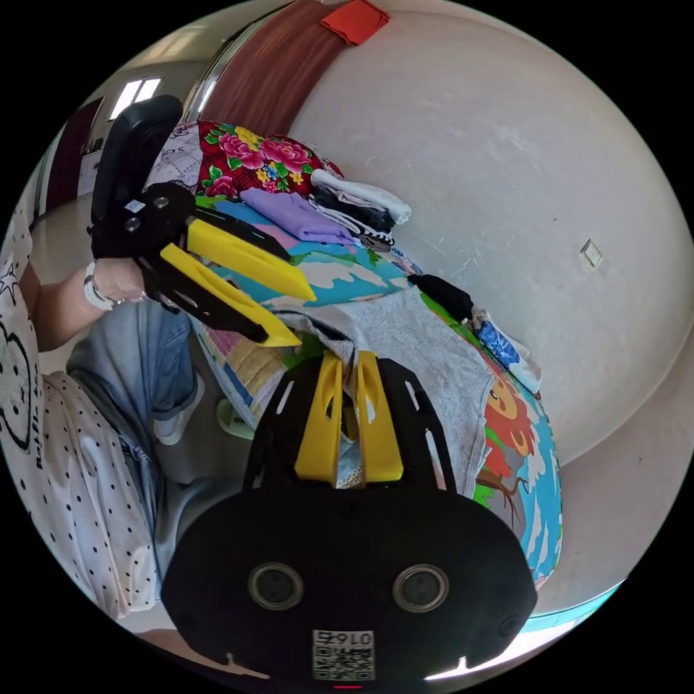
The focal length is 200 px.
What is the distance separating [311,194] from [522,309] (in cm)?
134.3

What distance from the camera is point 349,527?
0.132 ft

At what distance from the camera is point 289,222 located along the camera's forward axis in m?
0.599

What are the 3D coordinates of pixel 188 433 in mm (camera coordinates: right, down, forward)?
(-682, 345, 661)

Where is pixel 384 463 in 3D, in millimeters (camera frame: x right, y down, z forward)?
(12, 37, 62)

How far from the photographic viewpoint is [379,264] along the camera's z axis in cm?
84.4

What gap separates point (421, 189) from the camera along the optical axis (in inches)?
37.91

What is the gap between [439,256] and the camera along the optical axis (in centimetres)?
110.2

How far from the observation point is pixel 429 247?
110.9cm

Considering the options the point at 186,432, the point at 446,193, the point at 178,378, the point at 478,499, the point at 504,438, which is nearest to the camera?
the point at 478,499

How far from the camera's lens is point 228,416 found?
2.497 feet

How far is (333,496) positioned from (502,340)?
3.287ft

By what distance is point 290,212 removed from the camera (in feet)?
2.116

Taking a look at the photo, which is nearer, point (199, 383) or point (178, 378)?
point (178, 378)

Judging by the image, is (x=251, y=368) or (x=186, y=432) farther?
(x=186, y=432)

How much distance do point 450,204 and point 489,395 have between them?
3.625 ft

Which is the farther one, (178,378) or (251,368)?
(178,378)

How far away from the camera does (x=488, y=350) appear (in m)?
0.790

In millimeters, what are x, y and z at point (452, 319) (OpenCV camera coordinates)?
(441, -140, 794)

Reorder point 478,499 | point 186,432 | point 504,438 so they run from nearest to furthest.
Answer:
1. point 478,499
2. point 504,438
3. point 186,432

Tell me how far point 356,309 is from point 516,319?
45.10 inches

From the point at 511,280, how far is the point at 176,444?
1863 mm

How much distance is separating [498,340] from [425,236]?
76.8 centimetres
